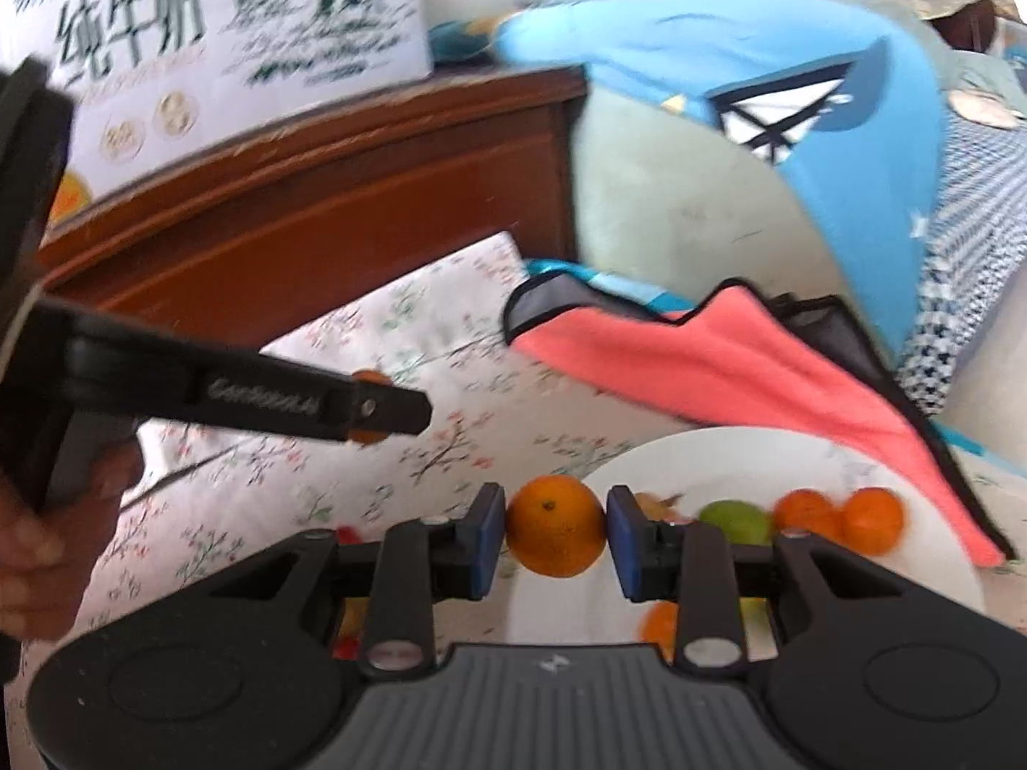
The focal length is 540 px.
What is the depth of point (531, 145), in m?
0.433
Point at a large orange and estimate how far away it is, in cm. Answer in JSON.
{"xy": [554, 528], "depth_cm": 13.0}
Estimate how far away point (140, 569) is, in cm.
23.2
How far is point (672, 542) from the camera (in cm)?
9.7
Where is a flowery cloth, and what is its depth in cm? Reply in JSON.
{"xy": [220, 496], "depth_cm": 27.9}
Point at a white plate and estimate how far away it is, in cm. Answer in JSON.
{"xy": [747, 463], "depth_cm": 25.6}
